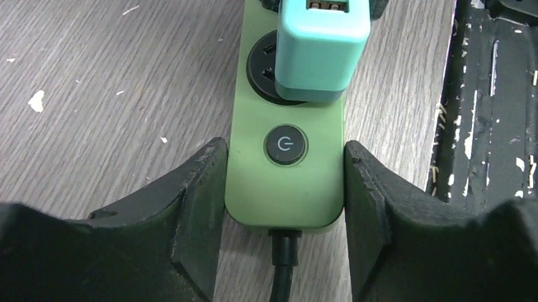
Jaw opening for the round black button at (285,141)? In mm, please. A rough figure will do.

15 millimetres

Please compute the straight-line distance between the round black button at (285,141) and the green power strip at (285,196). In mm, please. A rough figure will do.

20 millimetres

